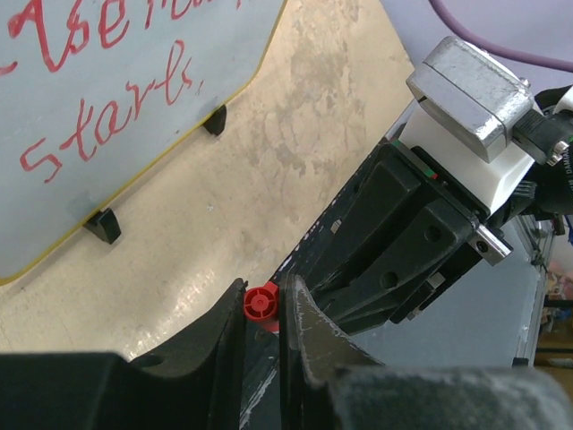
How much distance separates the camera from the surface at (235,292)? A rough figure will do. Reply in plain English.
Roughly 0.12 m.
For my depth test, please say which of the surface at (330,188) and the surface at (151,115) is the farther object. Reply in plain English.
The surface at (330,188) is farther.
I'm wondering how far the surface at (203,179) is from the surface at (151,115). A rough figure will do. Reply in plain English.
About 0.12 m apart.
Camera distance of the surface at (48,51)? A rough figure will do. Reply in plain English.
It's about 0.15 m away.
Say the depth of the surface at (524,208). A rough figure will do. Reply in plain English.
I'd say 0.22 m.
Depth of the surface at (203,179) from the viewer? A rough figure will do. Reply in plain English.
0.37 m or so.
